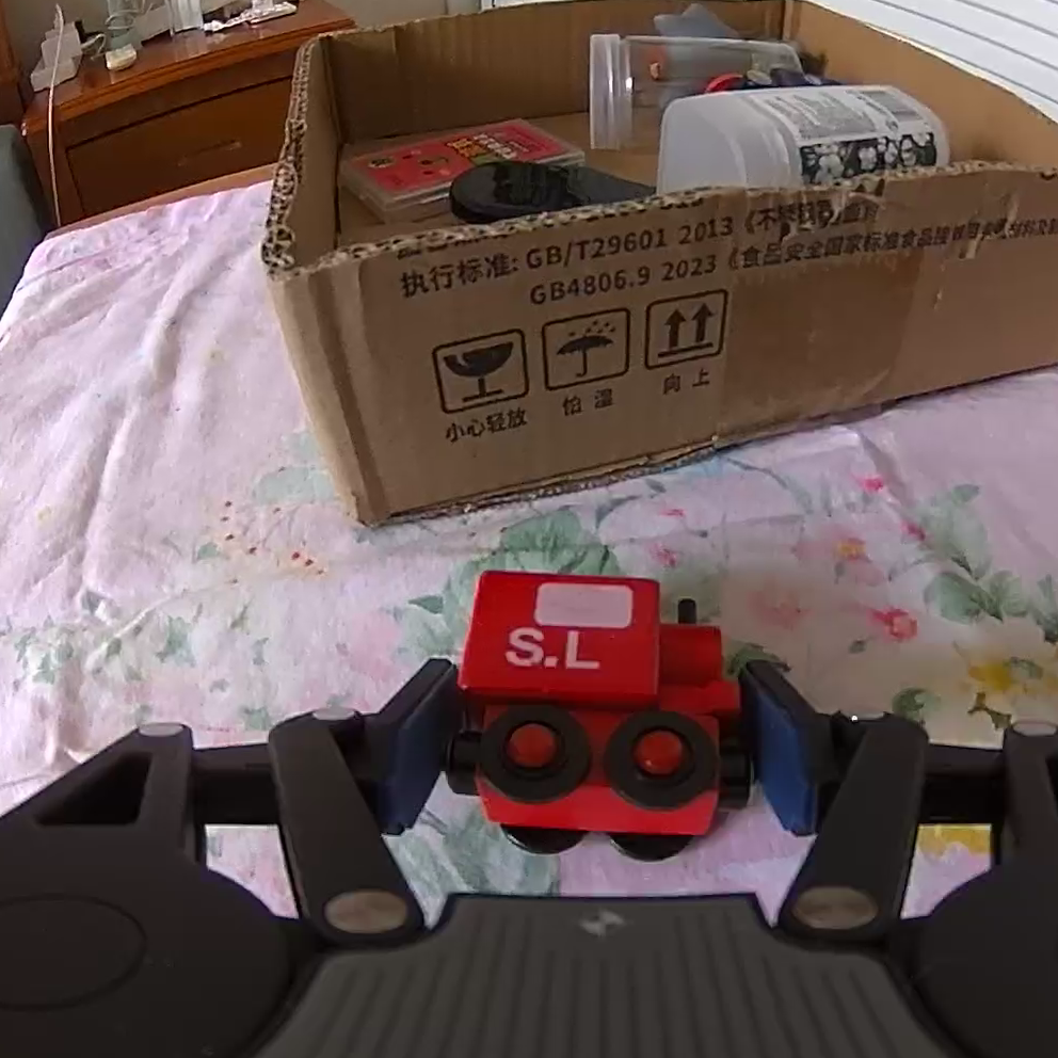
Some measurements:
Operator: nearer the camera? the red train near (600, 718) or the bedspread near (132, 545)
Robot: The red train.
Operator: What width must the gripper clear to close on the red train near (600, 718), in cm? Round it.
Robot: Roughly 5 centimeters.
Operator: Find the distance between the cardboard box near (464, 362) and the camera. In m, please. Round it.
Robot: Roughly 0.17 meters.
